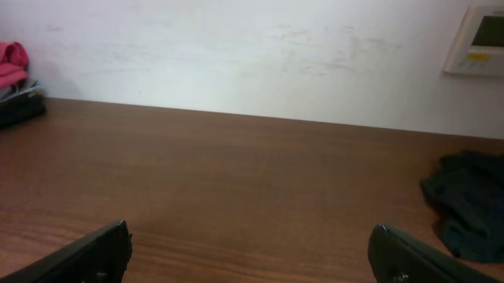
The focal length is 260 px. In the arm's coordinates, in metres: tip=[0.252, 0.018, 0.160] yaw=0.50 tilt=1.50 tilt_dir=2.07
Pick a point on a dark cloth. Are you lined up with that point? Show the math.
Dark cloth: pixel (465, 189)
Going straight down, the gripper lands: below the picture
Error right in the picture: about 0.310 m
Error up in the picture: about 0.218 m
Picture right, in the arm's axes = (cos(yaw), sin(yaw)) = (cos(0.50), sin(0.50)) = (0.878, 0.479)
Picture up, in the arm's axes = (-sin(yaw), cos(yaw)) = (-0.479, 0.878)
Move = error right * picture right + error up * picture up = 0.310 * (0.878, 0.479) + 0.218 * (-0.479, 0.878) = (0.168, 0.340) m
New position = tip + move = (0.252, 0.018) + (0.168, 0.340) = (0.420, 0.358) m
Distance to move = sqrt(0.168^2 + 0.340^2) = 0.379 m
Lined up (within 0.02 m)? 0.379 >= 0.02, so no
